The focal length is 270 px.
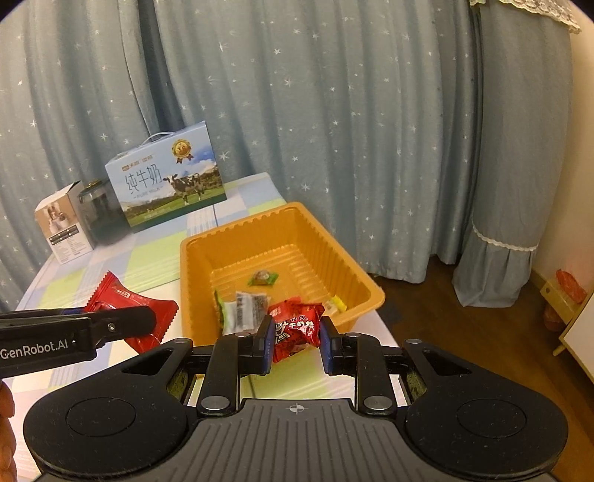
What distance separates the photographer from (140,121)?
632 mm

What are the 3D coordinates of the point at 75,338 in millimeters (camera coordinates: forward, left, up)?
(87, 93, -34)

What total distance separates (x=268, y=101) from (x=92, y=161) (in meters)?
0.62

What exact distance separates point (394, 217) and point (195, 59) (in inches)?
39.30

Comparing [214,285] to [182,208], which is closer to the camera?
[214,285]

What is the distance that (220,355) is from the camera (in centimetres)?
7.9

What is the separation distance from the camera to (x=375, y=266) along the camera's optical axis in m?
1.38

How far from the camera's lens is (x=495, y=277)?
40.78 inches

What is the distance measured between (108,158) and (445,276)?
64.41 inches

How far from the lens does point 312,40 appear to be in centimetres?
68.4

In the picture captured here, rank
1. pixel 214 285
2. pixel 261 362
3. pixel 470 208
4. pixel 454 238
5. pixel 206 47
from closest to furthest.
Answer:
pixel 261 362, pixel 214 285, pixel 206 47, pixel 470 208, pixel 454 238

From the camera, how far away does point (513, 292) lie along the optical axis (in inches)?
40.78

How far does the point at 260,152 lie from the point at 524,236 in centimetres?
110.2

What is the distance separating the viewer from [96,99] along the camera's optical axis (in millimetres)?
622

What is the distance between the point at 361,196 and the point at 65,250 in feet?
3.64

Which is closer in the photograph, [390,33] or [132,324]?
[132,324]

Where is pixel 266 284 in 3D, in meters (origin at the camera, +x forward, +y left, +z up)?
(0.415, 0.044, -0.042)

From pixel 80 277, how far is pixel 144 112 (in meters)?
0.48

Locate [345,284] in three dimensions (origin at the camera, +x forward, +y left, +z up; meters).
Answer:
(0.337, -0.061, -0.034)

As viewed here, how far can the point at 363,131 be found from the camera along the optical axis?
96.2cm

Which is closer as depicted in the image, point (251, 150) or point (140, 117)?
point (140, 117)

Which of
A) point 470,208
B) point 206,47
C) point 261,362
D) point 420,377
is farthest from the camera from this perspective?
point 470,208

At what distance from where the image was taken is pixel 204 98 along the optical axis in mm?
703
